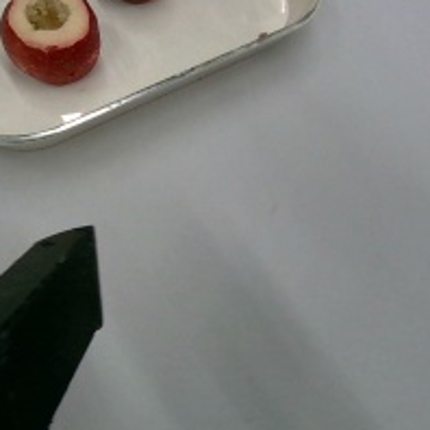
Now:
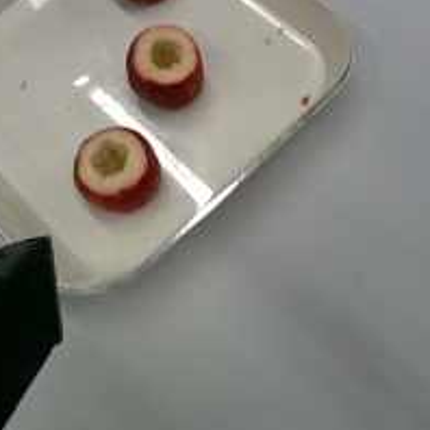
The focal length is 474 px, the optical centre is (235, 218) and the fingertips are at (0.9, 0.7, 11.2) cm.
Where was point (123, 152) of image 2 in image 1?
[64, 13]
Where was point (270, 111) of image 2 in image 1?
[223, 34]
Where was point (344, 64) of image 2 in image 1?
[308, 7]
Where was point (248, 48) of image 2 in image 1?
out of view
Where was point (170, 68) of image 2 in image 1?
out of view
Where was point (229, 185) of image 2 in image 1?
[167, 81]
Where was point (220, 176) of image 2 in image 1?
[159, 74]
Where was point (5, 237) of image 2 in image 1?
out of view
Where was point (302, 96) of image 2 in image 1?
[259, 32]
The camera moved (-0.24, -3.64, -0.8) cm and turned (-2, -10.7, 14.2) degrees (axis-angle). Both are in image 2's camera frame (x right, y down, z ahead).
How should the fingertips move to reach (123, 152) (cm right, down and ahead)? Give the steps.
Same point in image 1: (64, 13)
Lens distortion: small
Without the rotation = (64, 13) rotated by (2, 10.7, -14.2) degrees = (112, 41)
Parallax in y = 41 - 152 = -111 px
Pixels from centre = 41 - 218 = -177 px
Depth = (focal length · move down - pixels from centre · move ahead) / parallax = (474 · (-3.64) - (-177) · (-0.8)) / (-111) = (-1725.36 - 141.6) / (-111) = -1866.96 / (-111) = 16.8 cm
Right of the camera = (x - centre x) · depth / focal length = (123 - 235) · 16.8 / 474 = -4.0 cm
Down from the camera = (y - centre y) · depth / focal length = (152 - 218) · 16.8 / 474 = -2.3 cm
Offset = (right, down, depth) - fingertips = (-4.0, -2.3, 16.8) - (0.9, 0.7, 11.2) = (-4.9, -3.0, 5.6) cm
Would the fingertips close on that exact spot? no
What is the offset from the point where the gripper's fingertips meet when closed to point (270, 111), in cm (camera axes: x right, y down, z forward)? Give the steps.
Same point in image 1: (223, 34)
Lens distortion: small
Without the rotation = (223, 34) rotated by (2, 10.7, -14.2) degrees = (264, 12)
Parallax in y = 12 - 111 = -99 px
Pixels from centre = 12 - 218 = -206 px
Depth = (focal length · move down - pixels from centre · move ahead) / parallax = (474 · (-3.64) - (-206) · (-0.8)) / (-99) = (-1725.36 - 164.8) / (-99) = -1890.16 / (-99) = 19.1 cm
Right of the camera = (x - centre x) · depth / focal length = (270 - 235) · 19.1 / 474 = 1.4 cm
Down from the camera = (y - centre y) · depth / focal length = (111 - 218) · 19.1 / 474 = -4.3 cm
Offset = (right, down, depth) - fingertips = (1.4, -4.3, 19.1) - (0.9, 0.7, 11.2) = (0.5, -5.0, 7.9) cm
Would the fingertips close on that exact spot? no
